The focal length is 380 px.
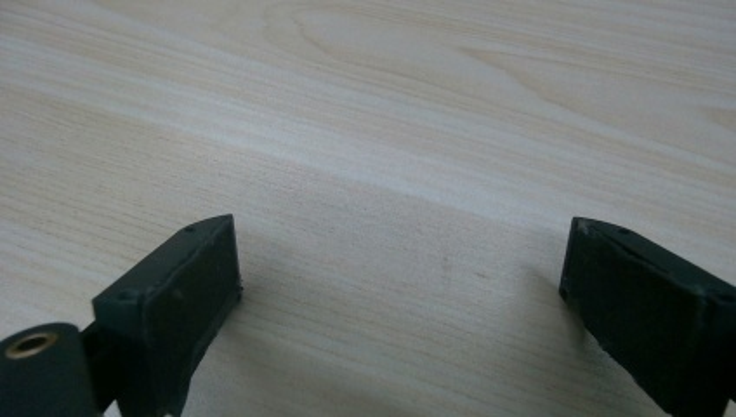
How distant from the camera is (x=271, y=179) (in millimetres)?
120

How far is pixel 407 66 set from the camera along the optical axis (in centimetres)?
14.4

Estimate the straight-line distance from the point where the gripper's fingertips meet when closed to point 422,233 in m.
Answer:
0.008

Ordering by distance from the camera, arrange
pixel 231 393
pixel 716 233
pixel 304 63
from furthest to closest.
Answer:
pixel 304 63
pixel 716 233
pixel 231 393

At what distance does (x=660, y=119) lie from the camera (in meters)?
0.132

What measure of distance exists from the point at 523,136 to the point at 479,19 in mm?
62

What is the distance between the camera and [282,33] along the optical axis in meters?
0.153

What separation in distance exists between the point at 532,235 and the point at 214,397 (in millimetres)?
96

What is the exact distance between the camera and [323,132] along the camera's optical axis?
129 mm

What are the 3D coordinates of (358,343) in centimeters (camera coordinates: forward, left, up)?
(9.7, 0.2, -3.5)

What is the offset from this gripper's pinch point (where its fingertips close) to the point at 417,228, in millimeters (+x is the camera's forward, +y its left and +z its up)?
(0, -6, 0)

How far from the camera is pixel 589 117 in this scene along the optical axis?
0.435ft

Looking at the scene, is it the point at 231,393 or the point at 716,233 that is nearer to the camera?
the point at 231,393

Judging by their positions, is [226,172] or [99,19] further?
[99,19]

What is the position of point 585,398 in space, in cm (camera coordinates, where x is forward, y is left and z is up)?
(9.2, -5.4, -4.7)

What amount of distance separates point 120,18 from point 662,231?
0.215 metres

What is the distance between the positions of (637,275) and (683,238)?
0.064m

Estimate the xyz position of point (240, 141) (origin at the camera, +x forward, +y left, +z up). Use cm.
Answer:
(12.7, 4.3, 2.2)

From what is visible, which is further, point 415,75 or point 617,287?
point 415,75

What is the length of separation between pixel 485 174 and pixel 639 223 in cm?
4.8

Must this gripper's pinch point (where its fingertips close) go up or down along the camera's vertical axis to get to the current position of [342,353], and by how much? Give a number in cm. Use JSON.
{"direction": "down", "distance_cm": 3.1}

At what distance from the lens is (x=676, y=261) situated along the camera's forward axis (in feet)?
0.214

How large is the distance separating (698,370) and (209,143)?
133mm

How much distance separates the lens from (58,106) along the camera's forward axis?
134 millimetres

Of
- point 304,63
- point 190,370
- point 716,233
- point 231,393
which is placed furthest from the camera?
point 304,63

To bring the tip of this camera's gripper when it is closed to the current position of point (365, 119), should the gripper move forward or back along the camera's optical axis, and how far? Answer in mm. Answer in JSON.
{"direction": "forward", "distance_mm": 20}

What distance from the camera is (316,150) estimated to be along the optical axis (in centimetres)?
12.6
